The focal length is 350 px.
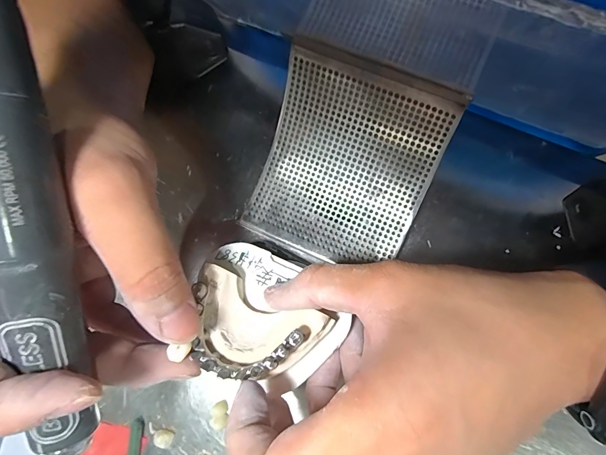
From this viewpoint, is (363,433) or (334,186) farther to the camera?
(334,186)

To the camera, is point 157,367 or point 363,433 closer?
point 363,433

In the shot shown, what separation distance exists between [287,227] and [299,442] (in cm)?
13.3

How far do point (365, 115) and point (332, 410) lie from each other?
0.496 ft

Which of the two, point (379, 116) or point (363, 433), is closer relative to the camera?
point (363, 433)

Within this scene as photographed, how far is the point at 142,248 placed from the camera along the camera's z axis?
0.420 feet

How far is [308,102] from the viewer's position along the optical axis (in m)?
0.20

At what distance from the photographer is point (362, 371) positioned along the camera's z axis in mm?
111

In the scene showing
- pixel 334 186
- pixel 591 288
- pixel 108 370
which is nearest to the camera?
pixel 591 288

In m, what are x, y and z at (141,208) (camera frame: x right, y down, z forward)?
(-0.057, -0.007, 0.129)

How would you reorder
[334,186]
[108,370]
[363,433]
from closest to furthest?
[363,433], [108,370], [334,186]

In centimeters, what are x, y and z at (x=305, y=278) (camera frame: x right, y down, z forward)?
(0.2, 2.3, 15.4)

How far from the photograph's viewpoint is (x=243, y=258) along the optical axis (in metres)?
0.19

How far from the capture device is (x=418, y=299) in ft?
0.40

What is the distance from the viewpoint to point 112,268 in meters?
0.13

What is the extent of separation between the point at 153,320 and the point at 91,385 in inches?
1.09

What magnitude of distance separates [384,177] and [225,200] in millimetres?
107

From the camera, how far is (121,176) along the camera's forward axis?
126mm

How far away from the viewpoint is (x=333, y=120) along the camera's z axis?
202mm

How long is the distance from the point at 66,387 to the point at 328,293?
0.09 metres

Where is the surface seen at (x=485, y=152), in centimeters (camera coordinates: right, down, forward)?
(12.5, -5.1, 22.5)

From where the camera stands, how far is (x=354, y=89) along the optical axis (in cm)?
18.9

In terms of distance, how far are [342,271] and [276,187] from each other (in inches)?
3.64
